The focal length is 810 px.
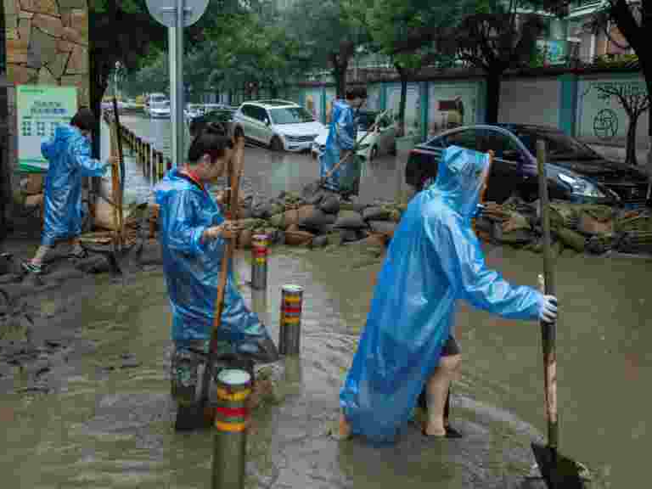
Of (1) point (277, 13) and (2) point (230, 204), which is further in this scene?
(1) point (277, 13)

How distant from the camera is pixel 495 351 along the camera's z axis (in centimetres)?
609

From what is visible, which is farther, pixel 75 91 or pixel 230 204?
pixel 75 91

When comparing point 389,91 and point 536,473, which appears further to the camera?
point 389,91

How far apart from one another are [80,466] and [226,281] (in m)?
1.17

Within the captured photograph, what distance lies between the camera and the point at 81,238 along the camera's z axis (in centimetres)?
867

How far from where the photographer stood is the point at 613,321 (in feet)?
22.4

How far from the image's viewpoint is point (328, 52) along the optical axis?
98.3ft

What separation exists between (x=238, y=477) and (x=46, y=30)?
25.7 feet

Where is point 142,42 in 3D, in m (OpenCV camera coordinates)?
(-3.40, -3.73, 15.01)

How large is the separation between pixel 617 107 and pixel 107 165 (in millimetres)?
13559

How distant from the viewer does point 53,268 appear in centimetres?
813

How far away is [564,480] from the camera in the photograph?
345 centimetres

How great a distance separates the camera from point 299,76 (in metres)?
37.2

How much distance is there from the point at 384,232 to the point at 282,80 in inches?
1138

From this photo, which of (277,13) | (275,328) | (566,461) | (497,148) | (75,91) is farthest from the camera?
(277,13)

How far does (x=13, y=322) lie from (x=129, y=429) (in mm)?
2511

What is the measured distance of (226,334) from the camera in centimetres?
440

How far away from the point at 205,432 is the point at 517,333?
9.95ft

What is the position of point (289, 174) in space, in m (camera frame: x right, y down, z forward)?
(-0.82, -1.59, 18.38)

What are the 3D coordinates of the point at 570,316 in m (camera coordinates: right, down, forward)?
(2.13, 0.62, 6.99)

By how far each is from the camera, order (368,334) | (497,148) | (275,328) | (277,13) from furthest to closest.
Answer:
(277,13) > (497,148) > (275,328) > (368,334)

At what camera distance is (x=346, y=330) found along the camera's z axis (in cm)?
662
